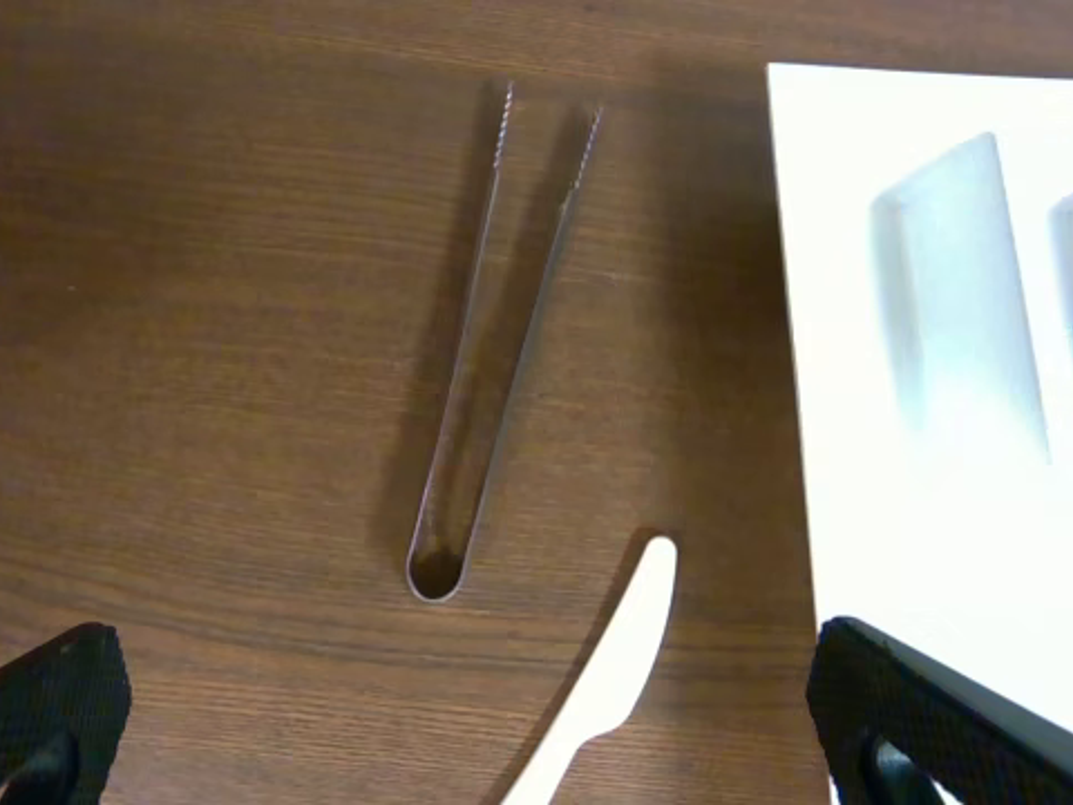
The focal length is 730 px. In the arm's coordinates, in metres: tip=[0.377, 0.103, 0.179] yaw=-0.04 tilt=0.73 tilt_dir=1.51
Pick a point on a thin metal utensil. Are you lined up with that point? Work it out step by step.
Thin metal utensil: pixel (434, 562)
Going straight down, the gripper lands at: (459, 626)
Gap right in the picture ≈ -0.010 m
Gap up in the picture ≈ 0.025 m
Picture right, in the arm's axes = (cos(yaw), sin(yaw)) = (cos(-0.04), sin(-0.04)) = (0.999, -0.040)
Picture up, in the arm's axes = (-sin(yaw), cos(yaw)) = (0.040, 0.999)
Move = gap right × picture right + gap up × picture up = -0.010 × (0.999, -0.040) + 0.025 × (0.040, 0.999) = (-0.009, 0.025) m
Target = tip + move = (0.377, 0.103) + (-0.009, 0.025) = (0.368, 0.128) m
Distance to move = √((-0.009)² + 0.025²) = 0.027 m
Lined up (within 0.02 m)? 0.027 ≥ 0.02, so no
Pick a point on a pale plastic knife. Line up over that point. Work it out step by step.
Pale plastic knife: pixel (602, 696)
Going straight down, the gripper lands at: (459, 626)
Gap right in the picture ≈ 0.055 m
Gap up in the picture ≈ -0.024 m
Picture right, in the arm's axes = (cos(yaw), sin(yaw)) = (cos(-0.04), sin(-0.04)) = (0.999, -0.040)
Picture up, in the arm's axes = (-sin(yaw), cos(yaw)) = (0.040, 0.999)
Move = gap right × picture right + gap up × picture up = 0.055 × (0.999, -0.040) + (-0.024) × (0.040, 0.999) = (0.054, -0.026) m
Target = tip + move = (0.377, 0.103) + (0.054, -0.026) = (0.431, 0.077) m
Distance to move = √(0.054² + (-0.026)²) = 0.060 m
Lined up to begin with (within 0.02 m)? 0.060 ≥ 0.02, so no
